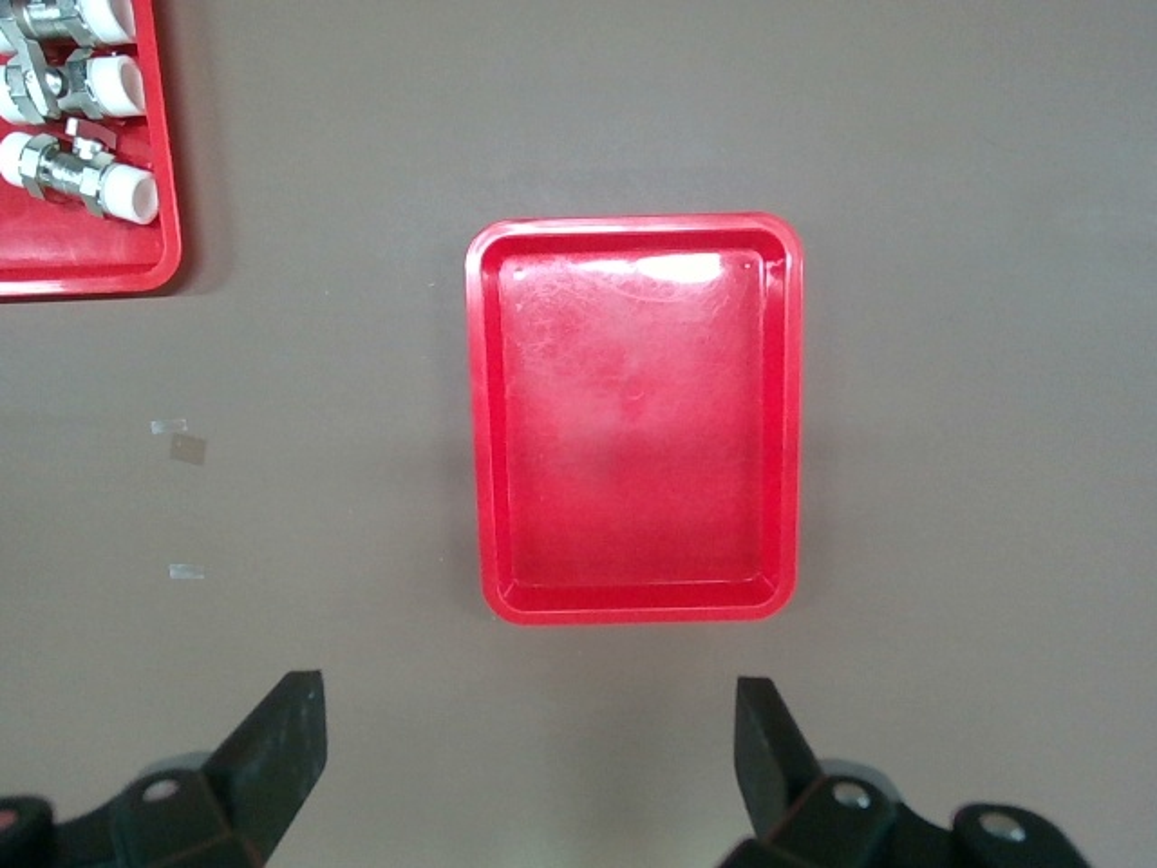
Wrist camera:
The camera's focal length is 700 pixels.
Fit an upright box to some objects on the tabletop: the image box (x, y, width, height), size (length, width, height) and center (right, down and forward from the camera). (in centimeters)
red plastic tray: [466, 213, 337, 411], [32.9, 26.3, 3.0], [4.8, -0.7, 57.9] cm

